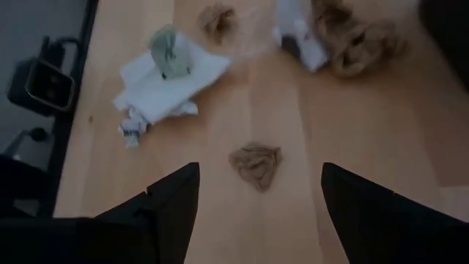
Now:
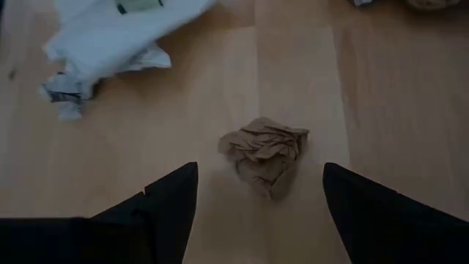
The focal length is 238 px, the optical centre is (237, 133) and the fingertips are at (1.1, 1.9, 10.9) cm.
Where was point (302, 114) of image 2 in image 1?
[277, 138]
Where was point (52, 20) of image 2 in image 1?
[117, 82]
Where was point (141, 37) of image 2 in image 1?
[181, 95]
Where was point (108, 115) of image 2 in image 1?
[156, 144]
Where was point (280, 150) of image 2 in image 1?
[263, 159]
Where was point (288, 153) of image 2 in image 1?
[268, 161]
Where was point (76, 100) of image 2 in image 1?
[137, 135]
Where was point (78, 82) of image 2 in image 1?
[139, 123]
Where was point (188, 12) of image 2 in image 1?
[208, 78]
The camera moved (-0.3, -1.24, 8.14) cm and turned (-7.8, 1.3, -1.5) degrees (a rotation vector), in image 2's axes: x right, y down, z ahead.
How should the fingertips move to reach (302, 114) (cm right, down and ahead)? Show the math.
Same point in image 1: (277, 138)
Lens distortion: small
Corrected for the turn = (277, 138) rotated by (7.8, -1.3, 1.5) degrees = (272, 107)
Parallax in x = 272 - 302 = -30 px
Pixels from centre = 272 - 237 = 35 px
Depth = (focal length * move right - pixels from centre * move ahead) / parallax = (238 * (-0.3) - 35 * 8.14) / (-30) = (-71.4 - 284.9) / (-30) = -356.3 / (-30) = 11.9 cm
Right of the camera = (x - centre x) * depth / focal length = (302 - 237) * 11.9 / 238 = 3.2 cm
Down from the camera = (y - centre y) * depth / focal length = (114 - 133) * 11.9 / 238 = -0.9 cm
From the fingertips = (right, down, depth) - fingertips = (3.2, -0.9, 11.9) - (1.1, 1.9, 10.9) = (2.1, -2.8, 1.0) cm
If I closed now, would that point be between the fingertips? no
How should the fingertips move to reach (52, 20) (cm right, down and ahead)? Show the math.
Same point in image 1: (117, 82)
Lens distortion: small
Corrected for the turn = (117, 82) rotated by (7.8, -1.3, 1.5) degrees = (107, 43)
Parallax in x = 107 - 52 = 55 px
Pixels from centre = 107 - 237 = -130 px
Depth = (focal length * move right - pixels from centre * move ahead) / parallax = (238 * (-0.3) - (-130) * 8.14) / 55 = (-71.4 - (-1058.2)) / 55 = 986.8 / 55 = 17.9 cm
Right of the camera ≈ -14.1 cm
Down from the camera ≈ -8.6 cm
From the fingertips = (right, down, depth) - fingertips = (-14.1, -8.6, 17.9) - (1.1, 1.9, 10.9) = (-15.2, -10.5, 7.0) cm
If I closed now, would that point be between the fingertips? no
